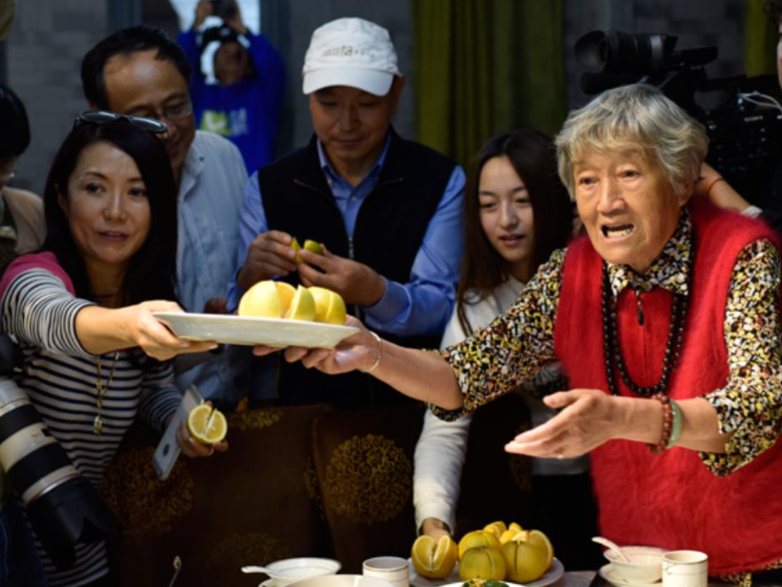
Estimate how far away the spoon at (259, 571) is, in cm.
167.4
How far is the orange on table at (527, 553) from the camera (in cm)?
175.7
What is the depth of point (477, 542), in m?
1.795
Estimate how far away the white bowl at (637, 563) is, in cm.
172.0
